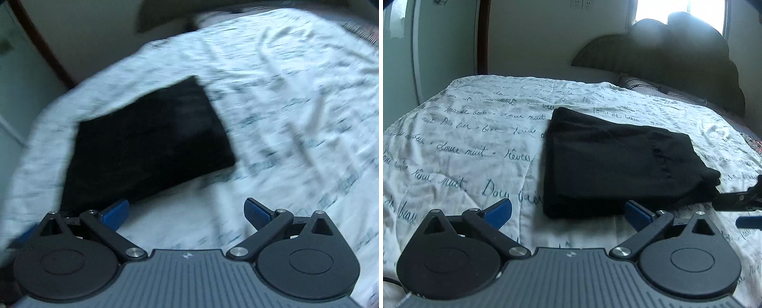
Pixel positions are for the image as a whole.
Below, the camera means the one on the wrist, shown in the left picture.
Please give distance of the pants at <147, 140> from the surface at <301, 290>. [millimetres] 234 millimetres.
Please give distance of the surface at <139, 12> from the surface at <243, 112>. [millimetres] 1250 millimetres.
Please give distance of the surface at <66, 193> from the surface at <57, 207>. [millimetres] 61 millimetres.
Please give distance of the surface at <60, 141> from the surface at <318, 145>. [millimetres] 540 millimetres.
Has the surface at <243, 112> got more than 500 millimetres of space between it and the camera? No.
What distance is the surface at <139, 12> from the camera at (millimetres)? 888 millimetres.
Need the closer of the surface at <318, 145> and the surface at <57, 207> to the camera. The surface at <318, 145>.
